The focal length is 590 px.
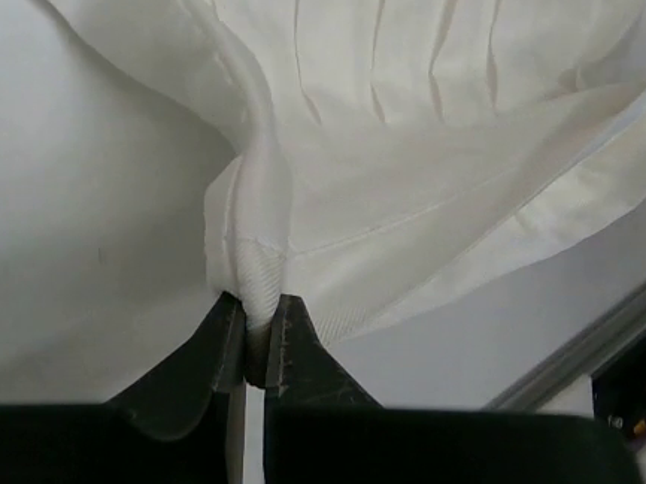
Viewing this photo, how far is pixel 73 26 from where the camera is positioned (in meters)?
0.209

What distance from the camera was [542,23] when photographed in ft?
1.118

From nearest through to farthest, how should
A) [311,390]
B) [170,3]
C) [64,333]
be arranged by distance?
[311,390] < [170,3] < [64,333]

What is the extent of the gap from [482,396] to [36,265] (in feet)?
0.989

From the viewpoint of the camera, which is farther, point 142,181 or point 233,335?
point 142,181

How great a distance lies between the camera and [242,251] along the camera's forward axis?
128 millimetres

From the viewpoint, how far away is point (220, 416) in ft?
0.259

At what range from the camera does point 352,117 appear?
0.899 feet

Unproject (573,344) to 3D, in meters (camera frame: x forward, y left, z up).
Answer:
(0.462, -0.192, -0.079)

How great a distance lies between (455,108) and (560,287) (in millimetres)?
196

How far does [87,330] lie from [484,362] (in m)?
0.264

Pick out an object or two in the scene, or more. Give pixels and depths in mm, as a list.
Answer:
- aluminium rail [624,318]: 499 mm
- clothing [415,102]: 291 mm

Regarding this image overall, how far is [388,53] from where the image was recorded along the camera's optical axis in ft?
0.919

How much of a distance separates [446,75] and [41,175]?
0.198m

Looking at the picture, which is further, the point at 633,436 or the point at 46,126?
the point at 633,436

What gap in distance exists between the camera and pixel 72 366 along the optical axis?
23.5cm

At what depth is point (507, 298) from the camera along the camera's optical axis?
1.315ft

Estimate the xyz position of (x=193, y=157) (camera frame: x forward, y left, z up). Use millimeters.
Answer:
(250, 56, 36)
